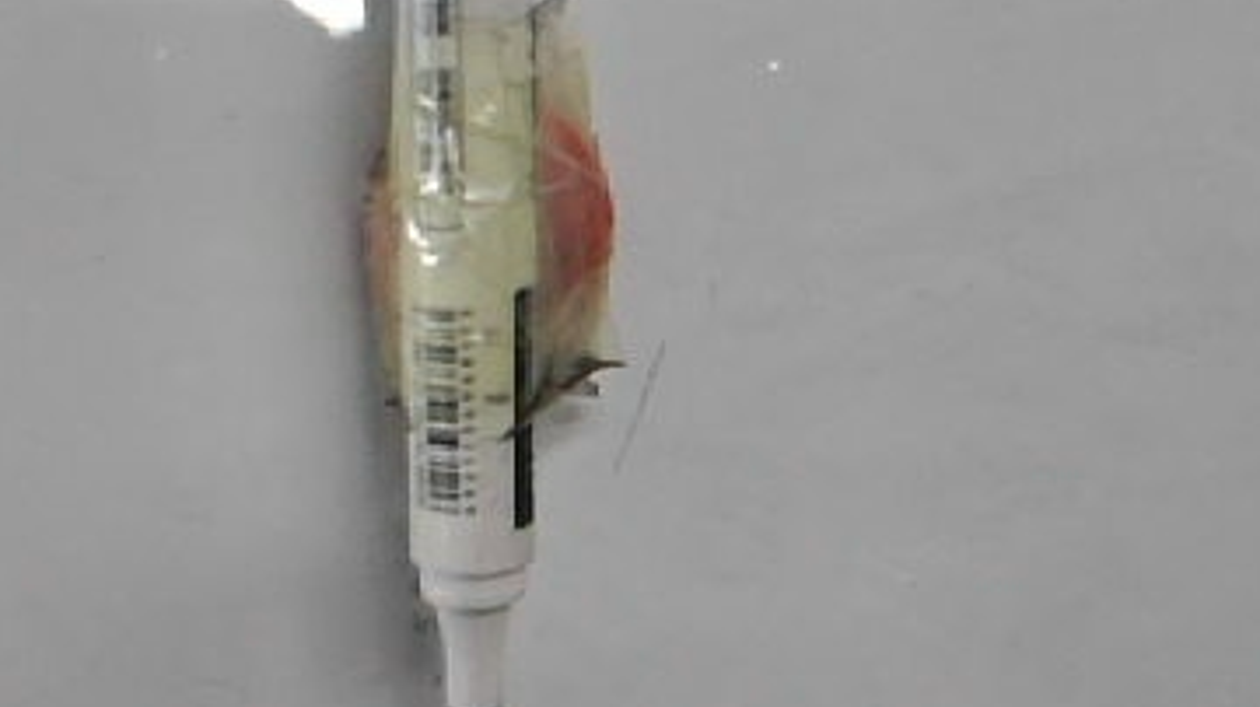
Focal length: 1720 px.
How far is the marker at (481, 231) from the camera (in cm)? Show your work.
Real size ≈ 1.6 cm
Endpoints: (397, 231), (537, 231)
Size in the image = 537 - 397 = 140 px
Distance from the camera = focal length · real size / size in the image = 1720 · 1.6 / 140 = 19.7 cm
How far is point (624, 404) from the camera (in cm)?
21.9
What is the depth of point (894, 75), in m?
0.216
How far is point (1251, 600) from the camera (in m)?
0.240
